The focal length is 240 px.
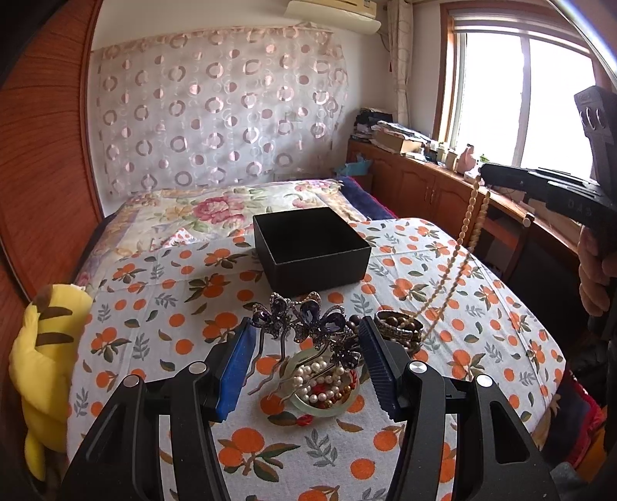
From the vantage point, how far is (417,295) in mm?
311

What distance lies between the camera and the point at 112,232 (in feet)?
2.52

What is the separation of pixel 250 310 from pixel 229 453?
166 mm

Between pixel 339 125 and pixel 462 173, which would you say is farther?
pixel 339 125

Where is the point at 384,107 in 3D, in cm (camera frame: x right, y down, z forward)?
(79.9, -161.3, 200.1)

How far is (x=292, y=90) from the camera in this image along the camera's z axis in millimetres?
1679

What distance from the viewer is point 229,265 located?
0.34 m

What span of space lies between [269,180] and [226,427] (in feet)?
7.20

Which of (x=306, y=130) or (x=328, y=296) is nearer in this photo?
(x=328, y=296)

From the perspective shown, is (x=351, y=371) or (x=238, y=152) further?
(x=238, y=152)

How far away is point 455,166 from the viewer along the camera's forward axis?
1.40 meters

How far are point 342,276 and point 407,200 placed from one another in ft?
5.20

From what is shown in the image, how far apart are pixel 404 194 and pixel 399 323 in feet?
5.43

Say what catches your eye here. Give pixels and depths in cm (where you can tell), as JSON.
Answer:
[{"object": "cream bead necklace", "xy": [469, 227]}, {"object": "pearl strand", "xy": [320, 380]}, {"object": "brown bangle", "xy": [399, 330]}, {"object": "open black square box", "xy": [311, 247], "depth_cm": 38.8}]

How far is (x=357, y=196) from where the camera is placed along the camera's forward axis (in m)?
1.34

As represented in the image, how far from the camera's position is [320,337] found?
0.380 feet

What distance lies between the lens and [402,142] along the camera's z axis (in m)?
1.55

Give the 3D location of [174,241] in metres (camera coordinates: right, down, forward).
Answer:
(-0.493, -0.076, 0.776)
